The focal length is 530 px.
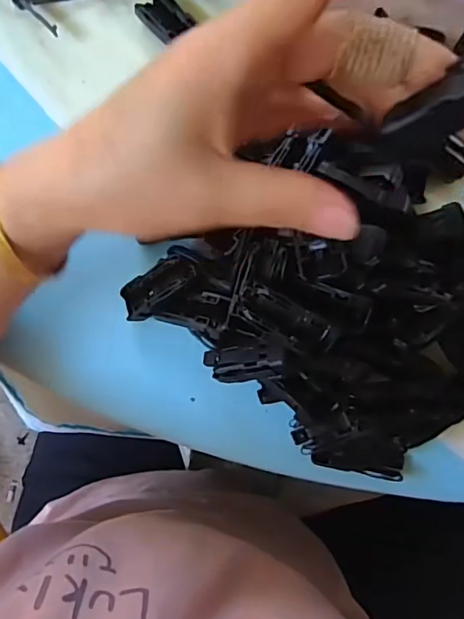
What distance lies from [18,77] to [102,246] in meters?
0.126

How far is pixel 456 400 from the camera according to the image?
294 mm

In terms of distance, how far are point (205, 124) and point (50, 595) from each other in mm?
195

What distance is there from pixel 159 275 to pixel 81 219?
0.104 metres

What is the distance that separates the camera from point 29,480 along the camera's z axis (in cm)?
55.0

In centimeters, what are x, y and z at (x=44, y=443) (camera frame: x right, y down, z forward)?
(-22.1, 15.5, 56.8)

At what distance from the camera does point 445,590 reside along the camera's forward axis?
1.914 ft

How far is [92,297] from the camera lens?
307 mm

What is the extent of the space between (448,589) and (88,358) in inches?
19.06

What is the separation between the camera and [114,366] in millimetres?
308

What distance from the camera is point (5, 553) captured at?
0.777ft

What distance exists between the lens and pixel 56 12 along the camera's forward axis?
32.8 centimetres

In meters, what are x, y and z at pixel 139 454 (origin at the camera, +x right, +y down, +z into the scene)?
(-0.120, 0.178, 0.621)

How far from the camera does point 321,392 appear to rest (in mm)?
272

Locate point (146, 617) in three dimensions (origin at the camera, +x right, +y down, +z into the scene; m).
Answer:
(-0.039, 0.134, 0.219)

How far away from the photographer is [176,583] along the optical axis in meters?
0.252
